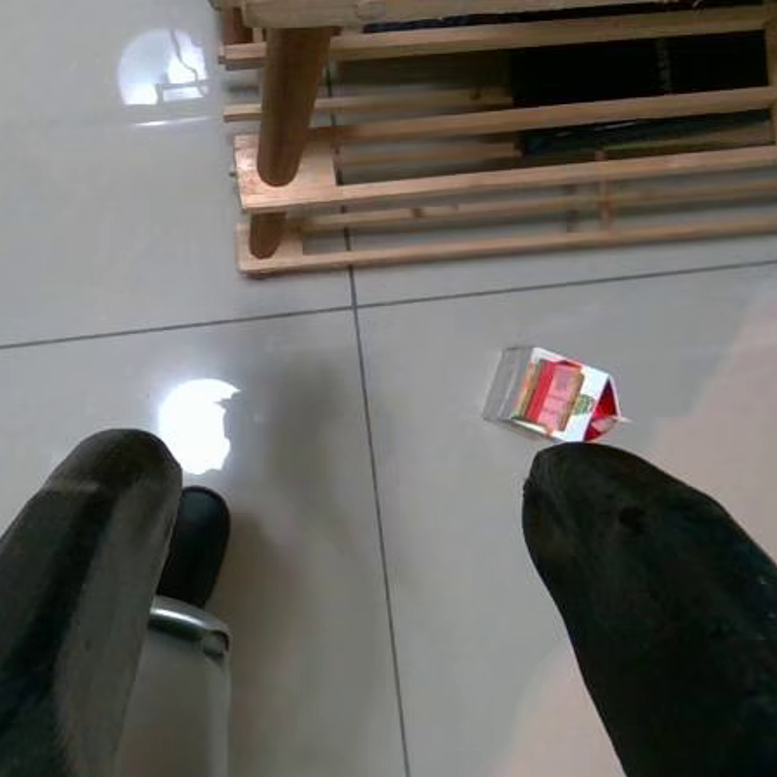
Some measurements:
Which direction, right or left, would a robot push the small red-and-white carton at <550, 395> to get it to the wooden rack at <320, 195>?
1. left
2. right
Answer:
1.
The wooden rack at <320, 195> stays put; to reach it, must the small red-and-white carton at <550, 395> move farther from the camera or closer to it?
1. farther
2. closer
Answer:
2.
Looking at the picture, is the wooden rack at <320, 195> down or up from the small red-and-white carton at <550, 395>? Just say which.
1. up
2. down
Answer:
1.
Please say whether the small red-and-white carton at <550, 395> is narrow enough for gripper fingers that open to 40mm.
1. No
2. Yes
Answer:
1.
